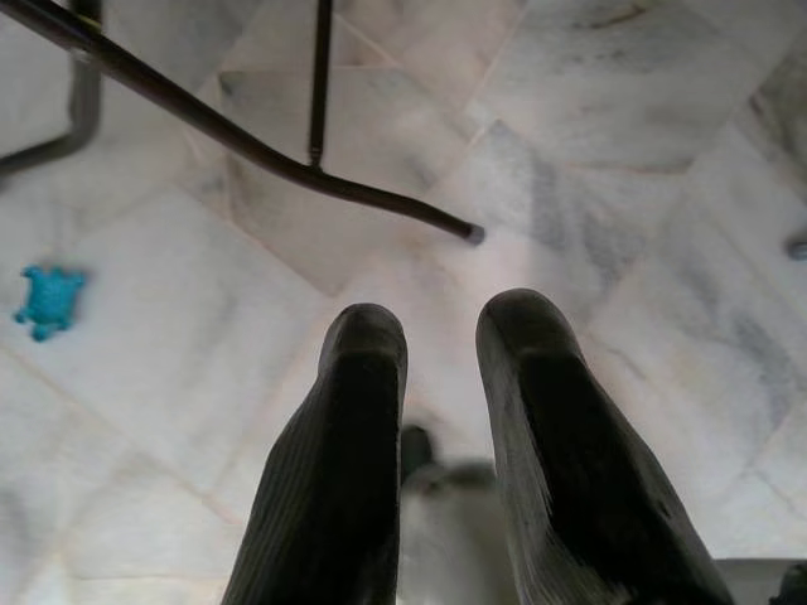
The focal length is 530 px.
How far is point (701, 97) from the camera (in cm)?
78.9
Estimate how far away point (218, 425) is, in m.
0.63
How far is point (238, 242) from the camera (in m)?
0.66
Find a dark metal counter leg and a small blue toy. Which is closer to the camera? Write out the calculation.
Dark metal counter leg: pixel (254, 140), depth ≈ 44.8 cm
Small blue toy: pixel (49, 299), depth ≈ 63.3 cm
Depths: 44.8 < 63.3
Closer: dark metal counter leg
